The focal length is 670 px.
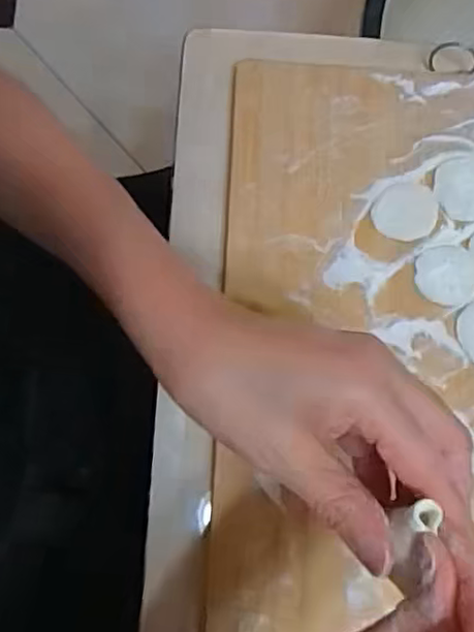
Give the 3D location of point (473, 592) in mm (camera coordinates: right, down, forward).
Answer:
(72, 82, 219)

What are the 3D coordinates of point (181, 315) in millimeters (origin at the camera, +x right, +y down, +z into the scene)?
(-22, -2, 269)

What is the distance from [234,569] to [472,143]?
31.1 centimetres

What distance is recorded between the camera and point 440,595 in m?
0.227

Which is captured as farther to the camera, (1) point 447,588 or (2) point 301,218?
(2) point 301,218

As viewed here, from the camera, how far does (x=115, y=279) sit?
28.3 centimetres

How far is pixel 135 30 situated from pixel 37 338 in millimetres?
971

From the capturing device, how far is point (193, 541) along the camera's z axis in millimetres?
438

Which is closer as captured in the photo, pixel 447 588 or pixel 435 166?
pixel 447 588

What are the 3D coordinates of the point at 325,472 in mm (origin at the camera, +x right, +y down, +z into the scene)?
(33, 56, 259)

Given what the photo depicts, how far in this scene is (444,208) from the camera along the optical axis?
437 mm

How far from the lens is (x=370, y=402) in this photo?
0.801 feet

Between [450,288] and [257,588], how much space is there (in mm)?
215

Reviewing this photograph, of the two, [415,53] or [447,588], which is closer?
[447,588]

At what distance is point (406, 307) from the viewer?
430 millimetres

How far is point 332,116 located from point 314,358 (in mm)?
245

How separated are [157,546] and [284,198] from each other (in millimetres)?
235

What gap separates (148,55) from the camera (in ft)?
4.271

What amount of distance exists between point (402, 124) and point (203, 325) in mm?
258

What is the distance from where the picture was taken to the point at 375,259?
433 millimetres

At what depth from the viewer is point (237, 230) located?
0.431 m
